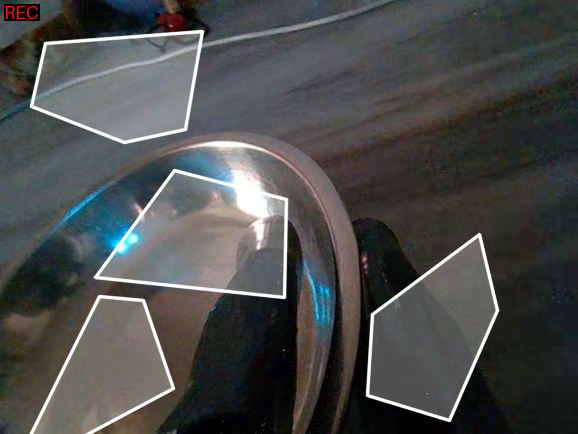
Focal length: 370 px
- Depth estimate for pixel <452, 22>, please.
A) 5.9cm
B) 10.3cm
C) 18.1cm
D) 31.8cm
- C) 18.1cm
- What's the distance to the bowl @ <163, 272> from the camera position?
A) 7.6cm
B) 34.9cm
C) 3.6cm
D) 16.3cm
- D) 16.3cm
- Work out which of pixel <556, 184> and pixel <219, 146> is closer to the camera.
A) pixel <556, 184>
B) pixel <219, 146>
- A) pixel <556, 184>
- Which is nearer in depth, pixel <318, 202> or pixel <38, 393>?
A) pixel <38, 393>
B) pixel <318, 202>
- B) pixel <318, 202>
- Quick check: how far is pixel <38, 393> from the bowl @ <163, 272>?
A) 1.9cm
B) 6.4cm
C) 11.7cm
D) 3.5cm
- B) 6.4cm
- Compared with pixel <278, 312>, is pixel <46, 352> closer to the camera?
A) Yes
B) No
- B) No
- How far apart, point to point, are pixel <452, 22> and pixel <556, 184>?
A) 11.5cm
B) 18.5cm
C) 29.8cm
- A) 11.5cm
